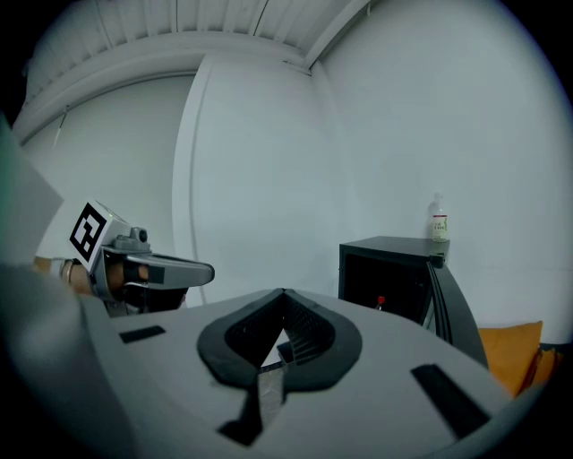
1. depth of the surface at <296, 212>
Answer in inches. Number only.
33.9
2. Point to any drink, then give the depth in inches.
<380, 302>, 17.7 inches
3. How far off is the surface at <219, 190> from whoever took this picture? Answer in inches. Number only.
26.7
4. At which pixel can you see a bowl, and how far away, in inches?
No bowl in view
